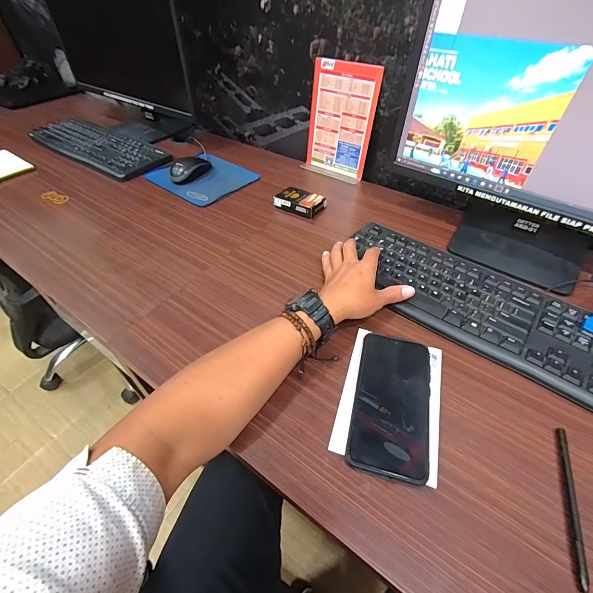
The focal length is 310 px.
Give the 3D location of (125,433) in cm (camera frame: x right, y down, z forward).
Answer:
(-15.0, 11.9, 27.2)

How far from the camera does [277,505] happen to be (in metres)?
0.559

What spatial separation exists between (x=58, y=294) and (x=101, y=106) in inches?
40.75

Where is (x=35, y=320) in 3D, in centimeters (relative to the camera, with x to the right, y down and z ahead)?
(-70.8, 6.6, 84.8)

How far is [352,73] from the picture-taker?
617 mm

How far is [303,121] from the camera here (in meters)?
0.748

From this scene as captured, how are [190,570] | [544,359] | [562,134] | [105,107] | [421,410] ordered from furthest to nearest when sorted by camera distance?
[105,107] > [190,570] > [562,134] > [544,359] > [421,410]

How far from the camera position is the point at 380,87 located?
0.609m

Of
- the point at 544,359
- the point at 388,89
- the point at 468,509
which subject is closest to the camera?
the point at 468,509

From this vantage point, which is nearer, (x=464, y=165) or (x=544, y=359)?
(x=544, y=359)

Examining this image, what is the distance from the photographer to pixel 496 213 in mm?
599

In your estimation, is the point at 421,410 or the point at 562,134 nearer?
the point at 421,410

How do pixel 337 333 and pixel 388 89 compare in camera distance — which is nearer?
pixel 337 333

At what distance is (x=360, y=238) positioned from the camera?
0.536 metres

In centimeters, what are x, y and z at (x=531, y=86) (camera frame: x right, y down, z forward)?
(30.6, -27.4, 40.7)

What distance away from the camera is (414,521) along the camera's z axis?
11.10 inches

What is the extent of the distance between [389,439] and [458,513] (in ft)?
0.269

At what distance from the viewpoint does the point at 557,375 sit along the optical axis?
36.3cm

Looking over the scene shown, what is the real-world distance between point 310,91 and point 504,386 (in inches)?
26.91

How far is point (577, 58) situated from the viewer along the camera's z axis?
36.8cm

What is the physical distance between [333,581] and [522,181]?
100.4 centimetres

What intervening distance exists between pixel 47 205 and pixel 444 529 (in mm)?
893

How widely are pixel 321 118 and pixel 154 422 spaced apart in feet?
2.264
